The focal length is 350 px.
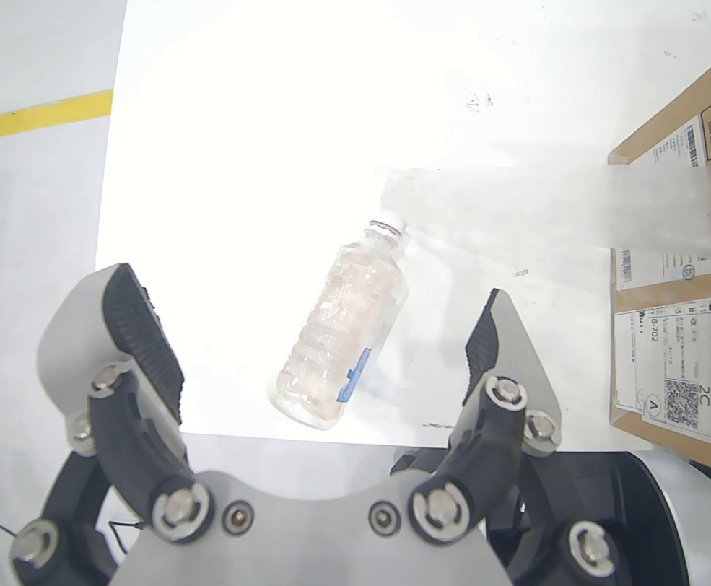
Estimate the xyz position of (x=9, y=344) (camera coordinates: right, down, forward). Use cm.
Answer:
(-112.6, 17.5, 97.3)

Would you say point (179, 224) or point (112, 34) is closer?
point (179, 224)

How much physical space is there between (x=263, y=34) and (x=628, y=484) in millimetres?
865

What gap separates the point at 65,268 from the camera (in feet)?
3.223

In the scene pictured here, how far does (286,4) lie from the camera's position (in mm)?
358

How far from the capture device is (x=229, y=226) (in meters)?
0.340

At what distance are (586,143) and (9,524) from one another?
167.1 cm

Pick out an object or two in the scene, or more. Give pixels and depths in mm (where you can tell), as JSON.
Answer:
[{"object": "clear plastic bottle", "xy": [342, 339]}, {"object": "clear film", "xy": [551, 208]}, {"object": "thin blue strip", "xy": [353, 377], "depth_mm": 270}]

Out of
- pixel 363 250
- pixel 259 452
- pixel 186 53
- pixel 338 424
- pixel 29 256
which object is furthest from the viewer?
pixel 29 256

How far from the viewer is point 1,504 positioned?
927mm

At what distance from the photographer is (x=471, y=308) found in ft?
1.044

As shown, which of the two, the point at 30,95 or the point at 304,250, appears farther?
the point at 30,95

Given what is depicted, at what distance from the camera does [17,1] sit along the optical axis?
3.619ft

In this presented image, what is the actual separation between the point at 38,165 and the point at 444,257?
142.9 cm

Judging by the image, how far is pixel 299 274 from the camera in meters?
0.331

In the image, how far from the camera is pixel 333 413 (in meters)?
0.268

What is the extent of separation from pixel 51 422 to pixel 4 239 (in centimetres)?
65.0

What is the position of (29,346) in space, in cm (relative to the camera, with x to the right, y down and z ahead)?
(-103.8, 17.6, 96.7)
